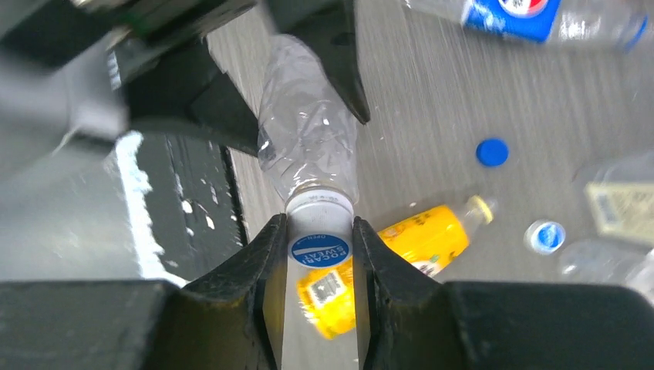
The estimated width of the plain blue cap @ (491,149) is 3 cm.
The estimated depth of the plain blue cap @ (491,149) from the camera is 35 cm.
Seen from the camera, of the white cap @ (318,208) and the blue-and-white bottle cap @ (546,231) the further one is the blue-and-white bottle cap.
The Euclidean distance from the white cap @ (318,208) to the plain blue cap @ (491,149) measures 28 cm.
